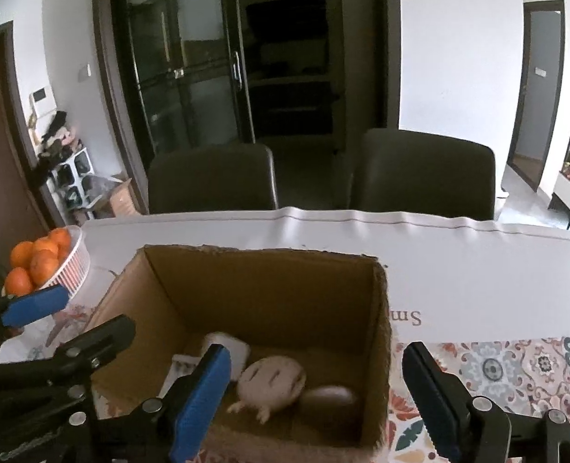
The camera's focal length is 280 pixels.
* **farther of the open cardboard box at <385, 323> and the white charger block at <237, 346>:** the white charger block
* **farther of point <304, 179> and point <448, 366>:** point <304, 179>
* **farther of point <139, 94> and point <464, 306>:** point <139, 94>
* **farther of point <189, 442> and point <88, 166>:** point <88, 166>
* **measured distance the open cardboard box at <385, 323> to the white charger block at <237, 346>:** 18.2 cm
* **depth to point <269, 190>:** 61.2 cm
